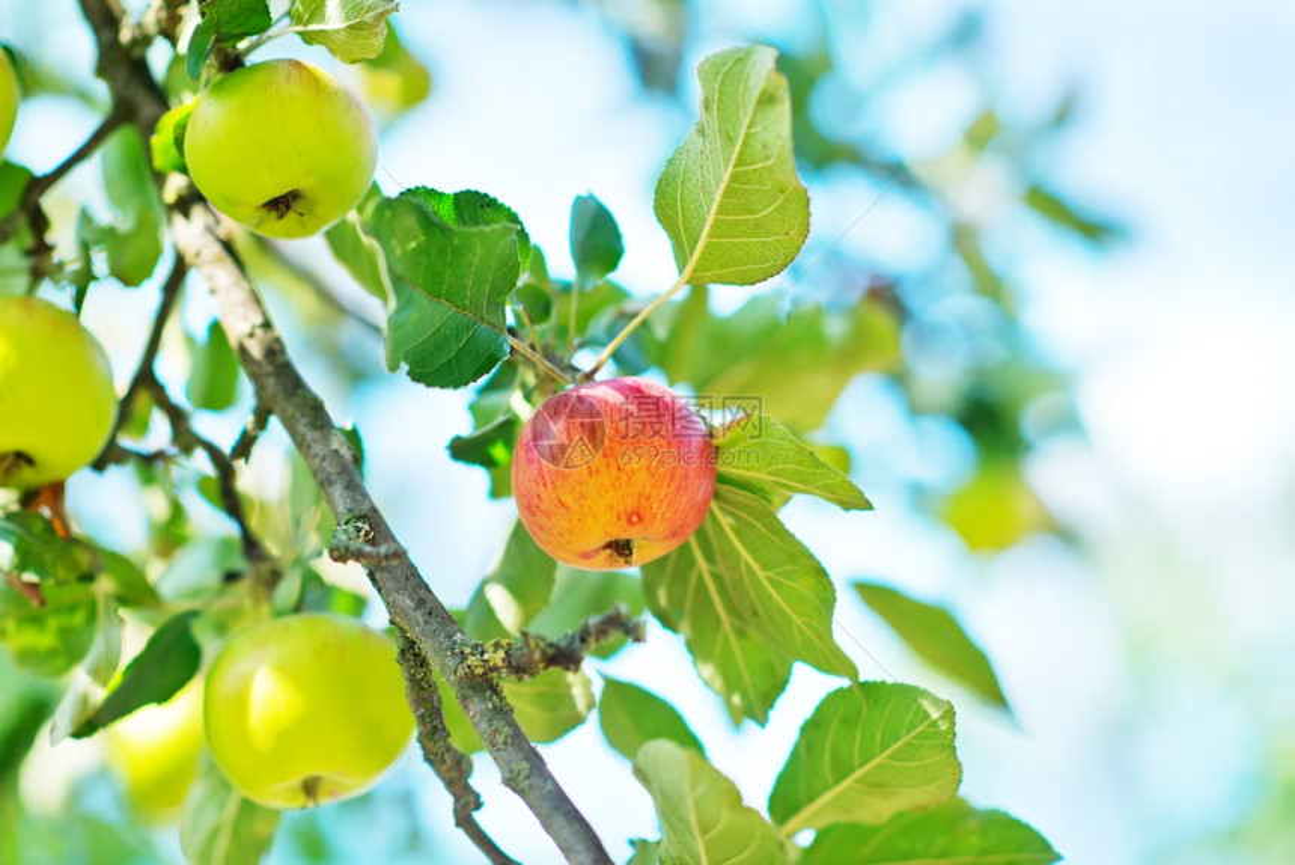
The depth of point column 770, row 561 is 584 millimetres.
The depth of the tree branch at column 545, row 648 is 468 millimetres.
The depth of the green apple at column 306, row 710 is 595 millimetres.
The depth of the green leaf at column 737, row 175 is 519 millimetres.
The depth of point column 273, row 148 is 545 millimetres.
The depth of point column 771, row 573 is 584 millimetres.
